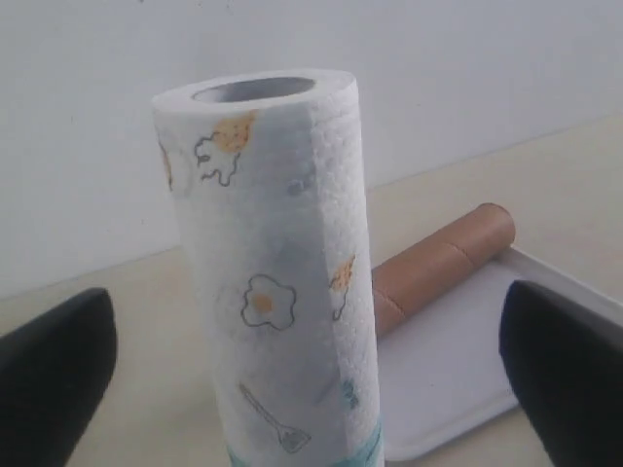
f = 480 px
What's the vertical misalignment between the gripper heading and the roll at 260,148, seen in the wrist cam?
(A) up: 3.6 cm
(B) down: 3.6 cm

A

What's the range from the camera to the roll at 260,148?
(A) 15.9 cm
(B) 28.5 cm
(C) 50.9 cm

A

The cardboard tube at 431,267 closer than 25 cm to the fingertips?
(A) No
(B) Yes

A

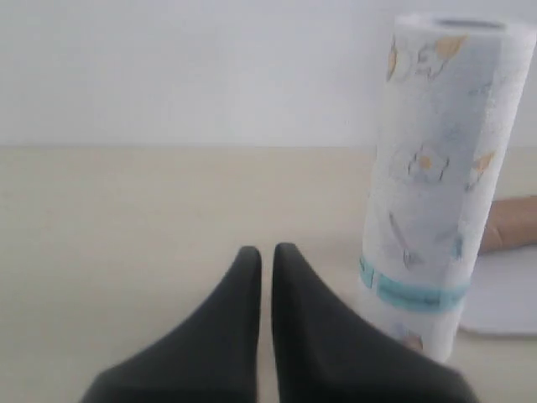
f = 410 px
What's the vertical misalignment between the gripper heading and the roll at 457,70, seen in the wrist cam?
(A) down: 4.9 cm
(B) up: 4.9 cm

B

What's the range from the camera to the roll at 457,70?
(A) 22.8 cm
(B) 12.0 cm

A

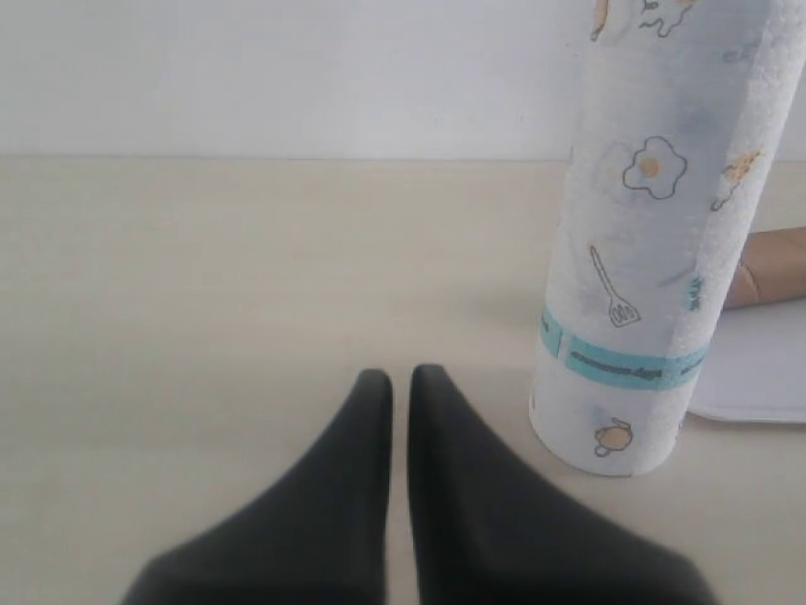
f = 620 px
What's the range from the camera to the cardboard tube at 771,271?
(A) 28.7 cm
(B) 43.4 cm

B

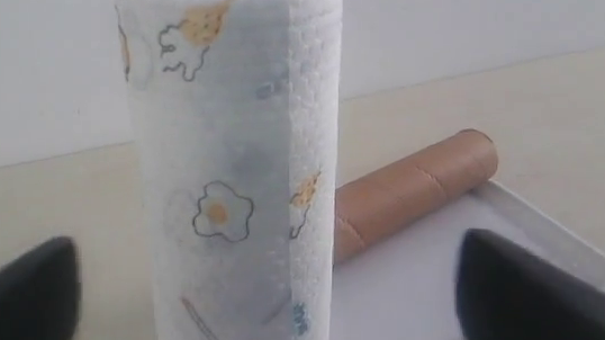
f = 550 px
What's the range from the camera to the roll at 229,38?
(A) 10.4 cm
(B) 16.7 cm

B

